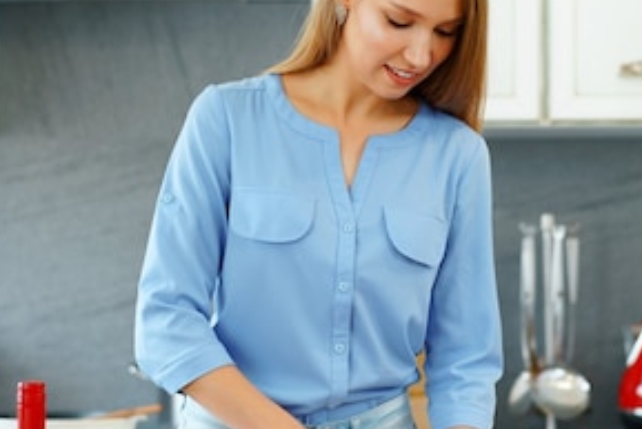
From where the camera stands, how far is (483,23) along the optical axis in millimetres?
2025

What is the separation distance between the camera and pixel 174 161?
6.72 feet

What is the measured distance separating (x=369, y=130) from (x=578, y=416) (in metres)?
1.60

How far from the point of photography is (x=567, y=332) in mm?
3562

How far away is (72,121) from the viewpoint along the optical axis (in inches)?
148

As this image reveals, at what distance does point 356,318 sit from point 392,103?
0.90ft

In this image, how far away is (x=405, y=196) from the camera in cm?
207

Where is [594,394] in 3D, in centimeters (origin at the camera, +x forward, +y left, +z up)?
(371, -59, -39)

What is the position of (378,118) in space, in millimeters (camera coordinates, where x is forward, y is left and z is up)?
(2112, -70, 116)

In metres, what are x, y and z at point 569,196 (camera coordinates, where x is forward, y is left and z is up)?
(3.73, -0.53, 0.04)

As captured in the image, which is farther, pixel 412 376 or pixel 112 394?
pixel 112 394

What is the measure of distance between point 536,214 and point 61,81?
1061mm

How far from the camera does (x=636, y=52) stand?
3.38 m

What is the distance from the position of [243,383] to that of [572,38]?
1650 millimetres

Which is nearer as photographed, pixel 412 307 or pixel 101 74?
pixel 412 307

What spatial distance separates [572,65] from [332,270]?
1458mm

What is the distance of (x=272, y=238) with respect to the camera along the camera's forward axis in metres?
2.02

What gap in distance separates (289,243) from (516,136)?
174cm

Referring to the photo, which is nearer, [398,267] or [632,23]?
[398,267]

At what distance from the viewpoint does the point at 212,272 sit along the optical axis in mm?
2028

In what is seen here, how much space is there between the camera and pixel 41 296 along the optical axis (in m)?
3.74
